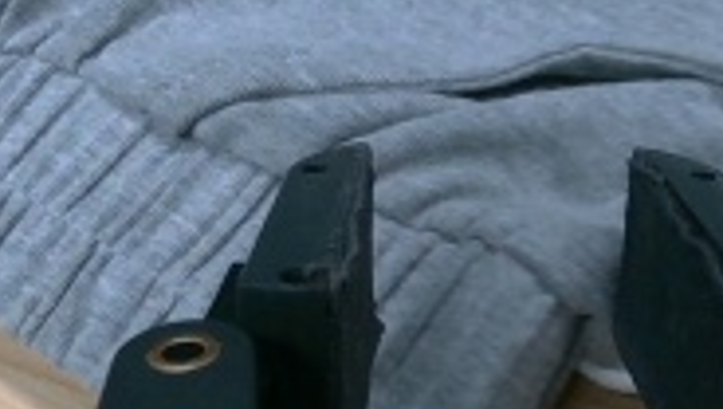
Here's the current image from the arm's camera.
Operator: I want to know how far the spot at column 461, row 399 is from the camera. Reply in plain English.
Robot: The spot at column 461, row 399 sits 9.9 centimeters from the camera.
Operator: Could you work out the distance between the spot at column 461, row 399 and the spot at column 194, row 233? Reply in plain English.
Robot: Straight-line distance, the spot at column 461, row 399 to the spot at column 194, row 233: 5.2 centimeters.
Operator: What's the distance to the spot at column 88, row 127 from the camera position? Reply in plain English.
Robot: In this image, the depth of the spot at column 88, row 127 is roughly 15.4 centimeters.
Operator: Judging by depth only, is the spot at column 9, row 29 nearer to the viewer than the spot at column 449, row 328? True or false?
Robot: false
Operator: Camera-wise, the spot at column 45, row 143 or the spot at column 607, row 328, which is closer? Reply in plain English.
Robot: Of the spot at column 45, row 143 and the spot at column 607, row 328, the camera is closer to the spot at column 607, row 328.
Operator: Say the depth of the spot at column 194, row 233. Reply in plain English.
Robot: From the lens, the spot at column 194, row 233 is about 13.1 centimeters away.
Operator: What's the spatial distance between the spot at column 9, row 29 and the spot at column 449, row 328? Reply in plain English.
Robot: Straight-line distance, the spot at column 9, row 29 to the spot at column 449, row 328: 11.6 centimeters.
